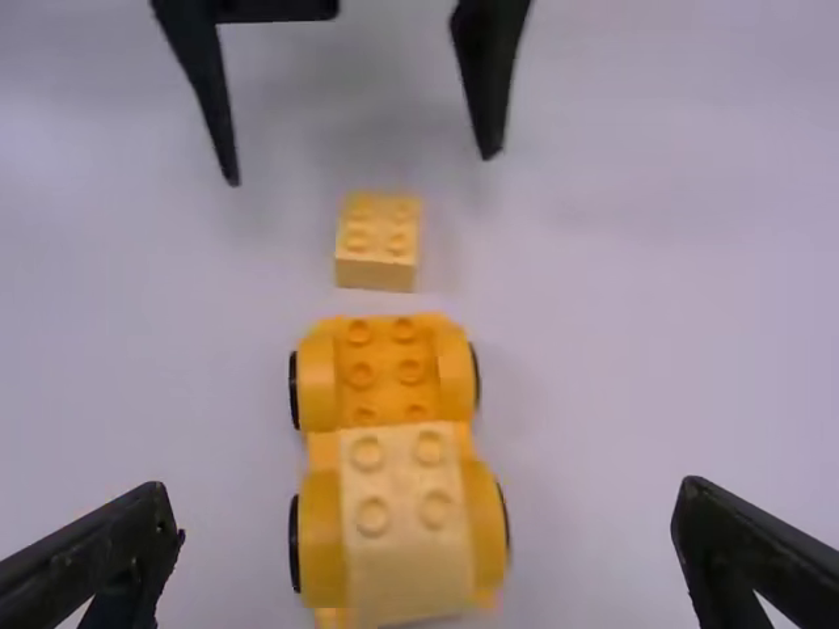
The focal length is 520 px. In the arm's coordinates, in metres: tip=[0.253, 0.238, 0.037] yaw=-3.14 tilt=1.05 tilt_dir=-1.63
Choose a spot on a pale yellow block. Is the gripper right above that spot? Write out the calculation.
Pale yellow block: at (376, 274)
Going straight down, the gripper lands at: (407, 548)
Offset right in the picture: about -0.013 m
Offset up in the picture: about 0.107 m
Picture right, in the arm's axes = (cos(yaw), sin(yaw)) = (cos(-3.14), sin(-3.14)) = (-1.000, -0.002)
Picture up, in the arm's axes = (-sin(yaw), cos(yaw)) = (0.002, -1.000)
Move = offset right * picture right + offset up * picture up = -0.013 * (-1.000, -0.002) + 0.107 * (0.002, -1.000) = (0.013, -0.107) m
New position = tip + move = (0.253, 0.238) + (0.013, -0.107) = (0.266, 0.131) m
Distance to move = sqrt(0.013^2 + (-0.107)^2) = 0.108 m
Lined up (within 0.02 m)? 0.108 >= 0.02, so no
